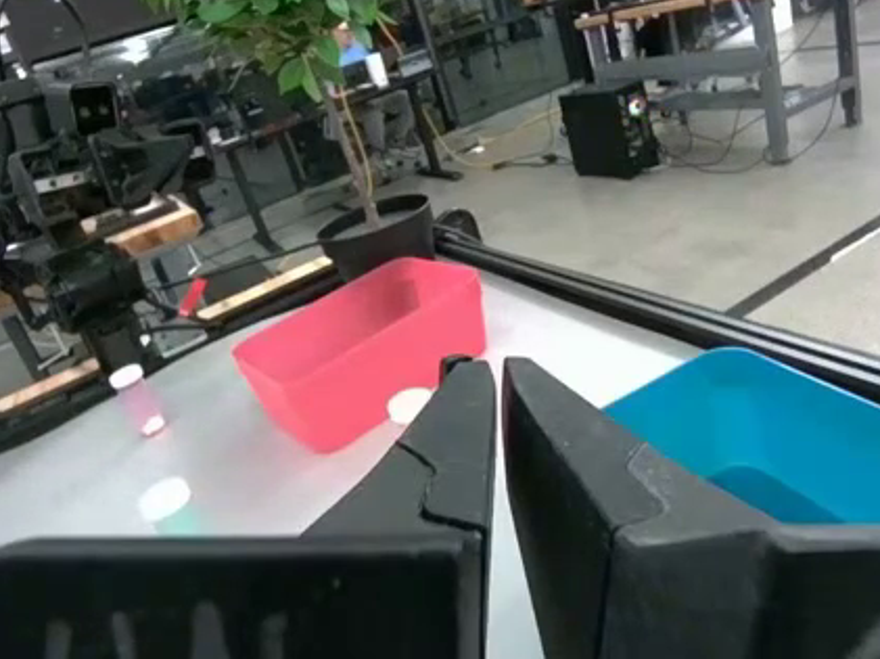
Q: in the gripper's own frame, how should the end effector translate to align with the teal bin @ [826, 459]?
16.3 centimetres to the right, 13.0 centimetres down
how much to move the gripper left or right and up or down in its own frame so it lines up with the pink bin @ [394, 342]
4.8 centimetres to the left, 16.2 centimetres down
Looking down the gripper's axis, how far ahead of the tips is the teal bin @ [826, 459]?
16.2 centimetres
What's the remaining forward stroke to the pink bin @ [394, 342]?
34.8 centimetres
